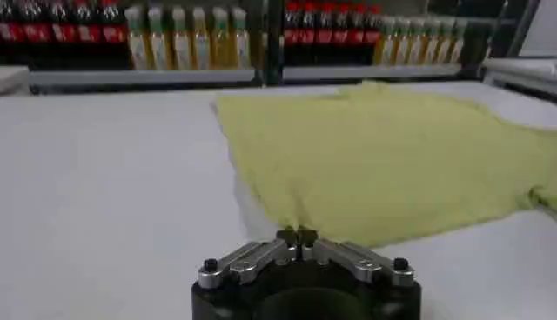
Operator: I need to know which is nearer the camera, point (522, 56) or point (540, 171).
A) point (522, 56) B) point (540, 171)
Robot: B)
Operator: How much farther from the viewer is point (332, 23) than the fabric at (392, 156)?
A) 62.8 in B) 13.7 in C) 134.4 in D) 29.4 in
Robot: D)
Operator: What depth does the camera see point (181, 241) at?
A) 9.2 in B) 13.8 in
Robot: A)
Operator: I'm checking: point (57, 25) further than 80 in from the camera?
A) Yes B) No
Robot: B)
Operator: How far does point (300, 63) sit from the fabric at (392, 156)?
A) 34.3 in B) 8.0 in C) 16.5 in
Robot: A)
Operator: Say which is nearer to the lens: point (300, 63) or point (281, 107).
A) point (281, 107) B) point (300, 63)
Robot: A)
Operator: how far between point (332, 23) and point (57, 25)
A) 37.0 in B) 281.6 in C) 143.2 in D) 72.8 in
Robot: A)
